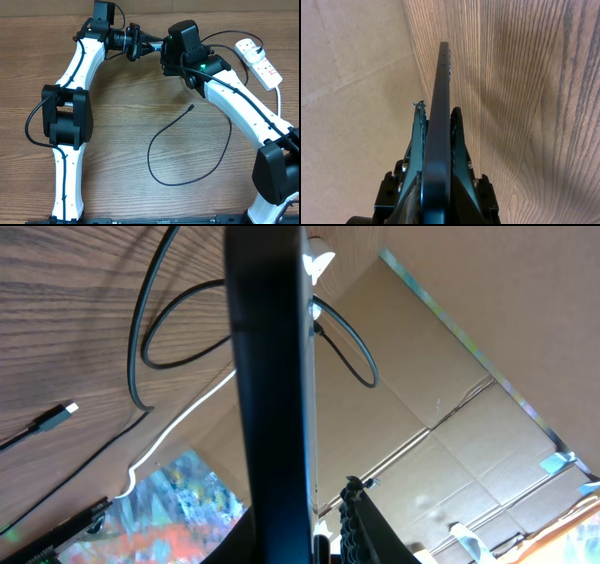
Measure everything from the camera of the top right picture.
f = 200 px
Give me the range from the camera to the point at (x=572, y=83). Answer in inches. I'd say 8.6 inches.
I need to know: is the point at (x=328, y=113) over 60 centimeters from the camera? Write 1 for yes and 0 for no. 0
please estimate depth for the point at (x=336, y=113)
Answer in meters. 0.338 meters, roughly.
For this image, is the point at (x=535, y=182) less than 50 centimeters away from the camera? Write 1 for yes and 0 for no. 1
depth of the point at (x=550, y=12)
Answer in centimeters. It's 19.4 centimeters away.
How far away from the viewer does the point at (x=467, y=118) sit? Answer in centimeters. Somewhere near 40.1 centimeters.
